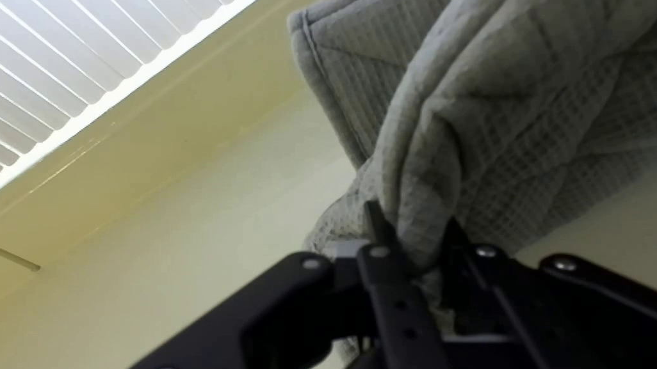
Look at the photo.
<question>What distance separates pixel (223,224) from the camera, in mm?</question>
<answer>About 381 millimetres</answer>
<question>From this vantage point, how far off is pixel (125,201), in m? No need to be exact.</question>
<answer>About 0.46 metres</answer>
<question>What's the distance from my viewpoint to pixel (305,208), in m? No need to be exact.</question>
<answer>About 0.34 metres</answer>
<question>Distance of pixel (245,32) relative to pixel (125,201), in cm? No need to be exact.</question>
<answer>About 21 centimetres</answer>
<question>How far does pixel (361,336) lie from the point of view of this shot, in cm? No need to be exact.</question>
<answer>About 12 centimetres</answer>
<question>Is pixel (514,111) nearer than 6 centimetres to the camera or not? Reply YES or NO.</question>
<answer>NO</answer>
